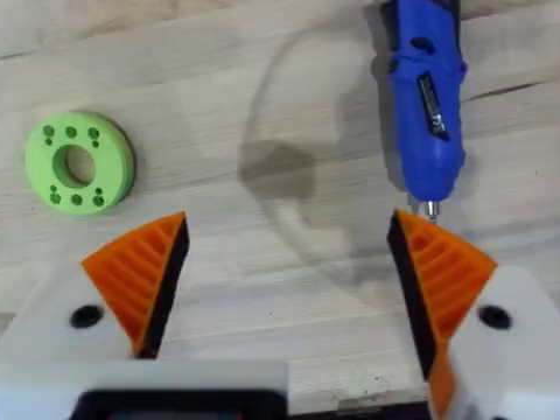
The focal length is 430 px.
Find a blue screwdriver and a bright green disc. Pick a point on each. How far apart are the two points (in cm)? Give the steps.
Blue screwdriver: at (420, 21), depth ≈ 29.5 cm
Bright green disc: at (72, 128), depth ≈ 35.6 cm
Difference across the image ≈ 27.7 cm
Depth difference = 35.6 − 29.5 = 6.1 cm
Straight-line distance = √(difference across the image² + depth difference²) = √(27.7² + 6.1²) = 28.4 cm
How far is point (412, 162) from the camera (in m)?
0.317
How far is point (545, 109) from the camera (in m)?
0.337
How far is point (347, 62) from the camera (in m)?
0.340
